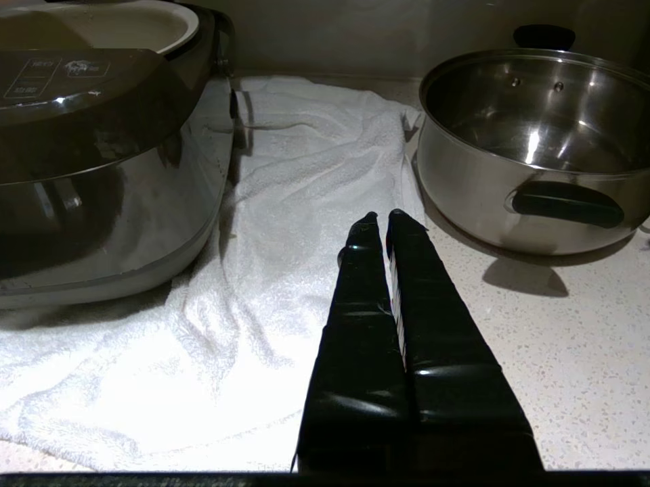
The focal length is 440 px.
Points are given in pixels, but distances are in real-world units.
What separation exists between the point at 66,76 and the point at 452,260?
0.951ft

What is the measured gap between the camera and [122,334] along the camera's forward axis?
326mm

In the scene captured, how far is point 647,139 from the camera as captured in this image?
0.362 meters

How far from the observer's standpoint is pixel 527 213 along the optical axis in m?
0.255

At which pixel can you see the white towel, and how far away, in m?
(272, 222), 0.398 m

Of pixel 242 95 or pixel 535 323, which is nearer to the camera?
pixel 535 323

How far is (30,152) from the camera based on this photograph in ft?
0.776

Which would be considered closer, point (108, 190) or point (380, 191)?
point (108, 190)

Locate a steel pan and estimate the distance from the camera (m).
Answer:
(552, 145), 0.429 m

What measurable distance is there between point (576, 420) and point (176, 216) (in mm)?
291

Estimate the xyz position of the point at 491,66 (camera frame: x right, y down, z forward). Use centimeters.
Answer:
(17.1, -18.0, 43.2)

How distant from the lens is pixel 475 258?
357 mm

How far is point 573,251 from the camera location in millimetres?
324

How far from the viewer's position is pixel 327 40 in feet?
1.962

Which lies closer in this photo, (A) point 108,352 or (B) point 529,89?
(A) point 108,352

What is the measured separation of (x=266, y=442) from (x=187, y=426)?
2.00 inches

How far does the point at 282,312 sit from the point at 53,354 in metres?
0.161

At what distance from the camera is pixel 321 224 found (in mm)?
398

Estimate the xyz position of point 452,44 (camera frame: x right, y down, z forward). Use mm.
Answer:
(168, -261, 558)
